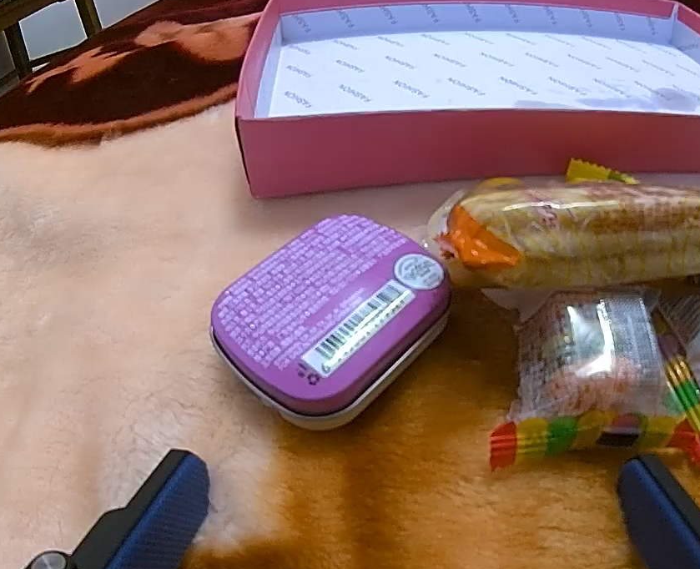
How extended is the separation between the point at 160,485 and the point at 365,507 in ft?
0.14

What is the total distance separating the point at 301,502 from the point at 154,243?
110 millimetres

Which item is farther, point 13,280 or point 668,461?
point 13,280

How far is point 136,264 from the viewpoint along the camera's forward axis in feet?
0.55

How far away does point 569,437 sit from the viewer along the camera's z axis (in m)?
0.10

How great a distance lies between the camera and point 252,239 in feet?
0.55

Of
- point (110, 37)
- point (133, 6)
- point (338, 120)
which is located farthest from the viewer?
point (133, 6)

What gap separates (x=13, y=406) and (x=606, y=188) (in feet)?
0.59

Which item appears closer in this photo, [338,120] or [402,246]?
[402,246]

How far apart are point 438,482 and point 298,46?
0.26 m

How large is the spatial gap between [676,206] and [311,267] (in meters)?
0.09

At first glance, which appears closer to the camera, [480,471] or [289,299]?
[480,471]

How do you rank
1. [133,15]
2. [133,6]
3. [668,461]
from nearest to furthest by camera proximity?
[668,461] < [133,15] < [133,6]

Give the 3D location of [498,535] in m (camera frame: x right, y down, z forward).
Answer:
(0.030, 0.053, 0.095)

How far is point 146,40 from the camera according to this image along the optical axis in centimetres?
36.7

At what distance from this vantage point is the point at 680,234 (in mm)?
101

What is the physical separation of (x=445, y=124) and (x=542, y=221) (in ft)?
0.23

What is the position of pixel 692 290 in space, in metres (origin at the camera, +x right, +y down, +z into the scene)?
(0.090, 0.001, 0.114)

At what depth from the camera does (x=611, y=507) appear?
9.5 centimetres

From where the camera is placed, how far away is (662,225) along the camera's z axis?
10.2 cm

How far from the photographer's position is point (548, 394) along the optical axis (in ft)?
0.33

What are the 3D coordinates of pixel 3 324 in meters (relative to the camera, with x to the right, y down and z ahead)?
(-0.132, 0.013, 0.161)

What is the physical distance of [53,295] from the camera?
0.17 metres
